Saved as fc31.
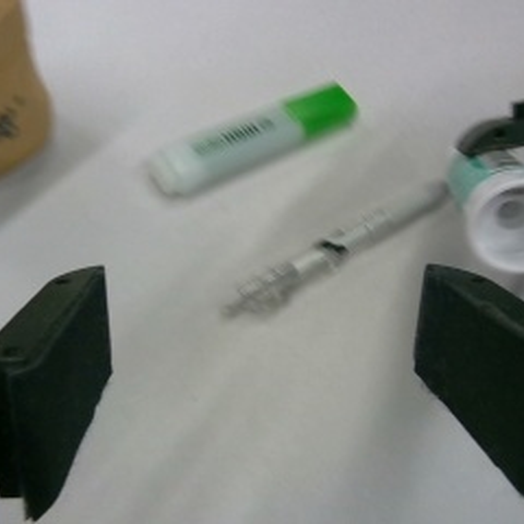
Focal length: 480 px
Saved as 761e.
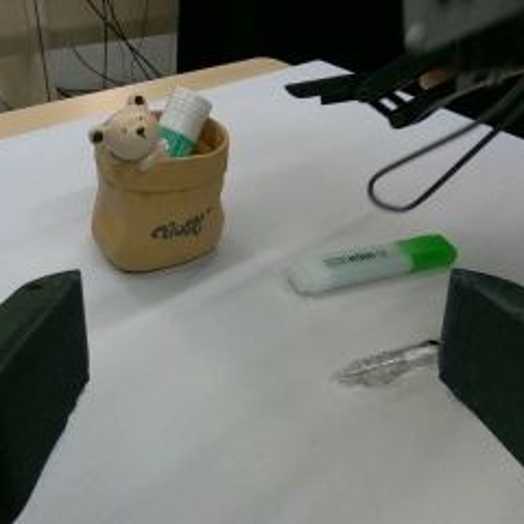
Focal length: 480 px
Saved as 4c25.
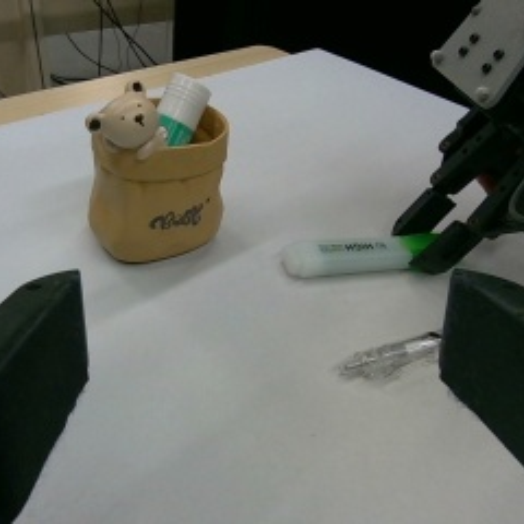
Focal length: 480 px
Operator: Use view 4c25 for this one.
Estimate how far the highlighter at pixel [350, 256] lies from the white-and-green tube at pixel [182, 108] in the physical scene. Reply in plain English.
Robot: Measured in 3D, the distance from the white-and-green tube at pixel [182, 108] to the highlighter at pixel [350, 256] is 134 millimeters.
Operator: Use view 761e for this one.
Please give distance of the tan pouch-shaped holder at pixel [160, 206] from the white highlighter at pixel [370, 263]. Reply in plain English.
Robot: The distance of the tan pouch-shaped holder at pixel [160, 206] from the white highlighter at pixel [370, 263] is about 137 millimeters.
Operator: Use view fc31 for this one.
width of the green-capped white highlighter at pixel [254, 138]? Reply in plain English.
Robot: The estimated width of the green-capped white highlighter at pixel [254, 138] is 24 millimeters.
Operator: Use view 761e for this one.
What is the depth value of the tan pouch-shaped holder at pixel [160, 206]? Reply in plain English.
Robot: Relative to the camera, the tan pouch-shaped holder at pixel [160, 206] sits at a depth of 265 millimeters.
